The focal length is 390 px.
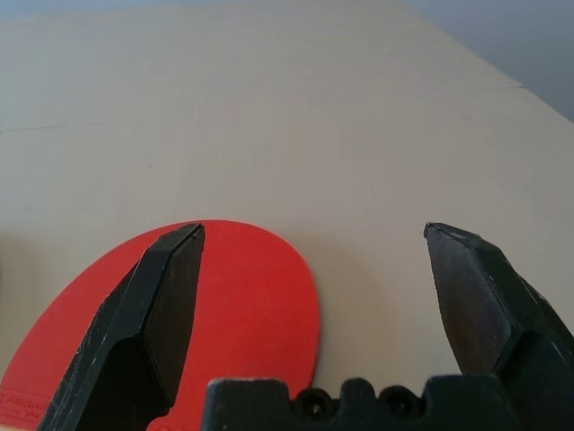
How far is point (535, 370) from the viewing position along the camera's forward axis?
0.076 m

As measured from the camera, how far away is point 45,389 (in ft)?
0.535

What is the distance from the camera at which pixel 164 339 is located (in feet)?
0.284

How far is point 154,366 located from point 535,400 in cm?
7.7

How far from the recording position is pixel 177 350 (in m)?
0.095

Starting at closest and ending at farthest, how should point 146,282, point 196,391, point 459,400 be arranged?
point 459,400 < point 146,282 < point 196,391

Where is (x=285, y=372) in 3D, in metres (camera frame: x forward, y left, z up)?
(0.164, 0.001, -0.066)

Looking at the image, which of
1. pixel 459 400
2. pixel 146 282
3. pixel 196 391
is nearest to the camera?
pixel 459 400

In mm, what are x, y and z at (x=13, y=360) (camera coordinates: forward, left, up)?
(175, 125, -66)

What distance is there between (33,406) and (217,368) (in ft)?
0.250

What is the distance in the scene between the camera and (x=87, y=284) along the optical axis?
0.209 meters

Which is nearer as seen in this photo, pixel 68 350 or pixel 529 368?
pixel 529 368

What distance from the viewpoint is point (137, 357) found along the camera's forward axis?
7.9cm

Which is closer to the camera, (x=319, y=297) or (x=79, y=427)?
(x=79, y=427)

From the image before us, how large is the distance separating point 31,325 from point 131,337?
6.57 inches

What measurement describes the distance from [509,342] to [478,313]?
0.52 inches

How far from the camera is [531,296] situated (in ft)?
0.272

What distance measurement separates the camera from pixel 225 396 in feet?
0.202

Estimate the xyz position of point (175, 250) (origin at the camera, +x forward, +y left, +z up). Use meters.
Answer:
(0.100, 0.029, -0.009)

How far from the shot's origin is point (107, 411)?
0.069 m

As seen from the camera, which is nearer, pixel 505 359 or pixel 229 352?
pixel 505 359
